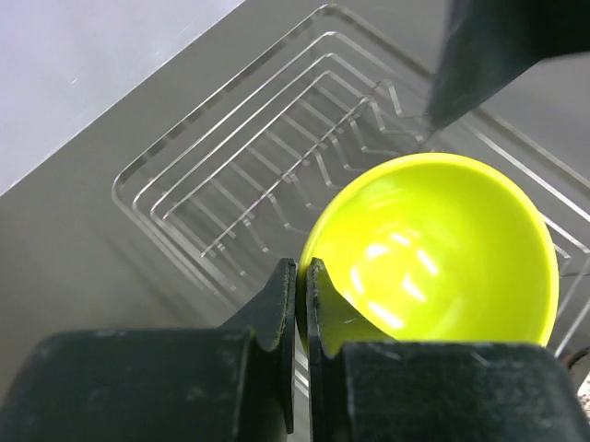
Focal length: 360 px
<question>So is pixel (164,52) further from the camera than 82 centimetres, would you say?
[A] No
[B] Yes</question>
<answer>[A]</answer>
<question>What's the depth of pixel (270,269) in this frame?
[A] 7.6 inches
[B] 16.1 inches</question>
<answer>[B]</answer>
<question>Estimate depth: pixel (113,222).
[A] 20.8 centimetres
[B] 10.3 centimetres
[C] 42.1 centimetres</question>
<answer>[C]</answer>
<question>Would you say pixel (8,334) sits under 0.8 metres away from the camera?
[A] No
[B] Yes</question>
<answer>[B]</answer>
